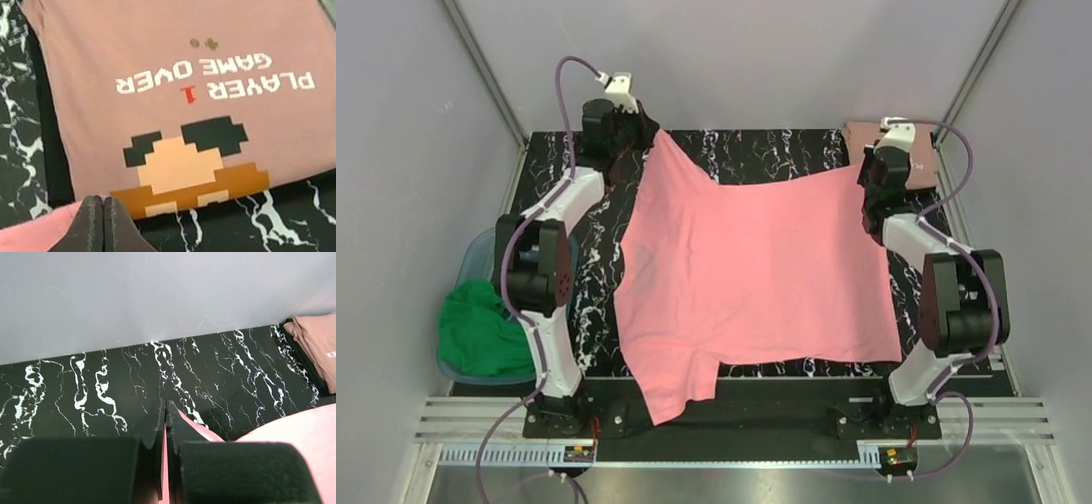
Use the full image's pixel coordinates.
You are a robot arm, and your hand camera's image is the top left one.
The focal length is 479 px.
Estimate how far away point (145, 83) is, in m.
0.34
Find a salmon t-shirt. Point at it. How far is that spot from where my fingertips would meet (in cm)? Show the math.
Where the fingertips would meet: at (102, 210), depth ≈ 14.9 cm
Salmon t-shirt: at (201, 94), depth ≈ 32.9 cm
Ahead = object depth - fingertip depth = 32.9 - 14.9 = 18.0 cm
Right of the fingertips ≈ 6.6 cm
Down from the fingertips ≈ -5.6 cm
Distance = sqrt(ahead^2 + right^2 + down^2) = sqrt(18.0^2 + 6.6^2 + (-5.6)^2) = 20.0 cm
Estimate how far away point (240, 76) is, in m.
0.34
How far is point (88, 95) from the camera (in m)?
0.34
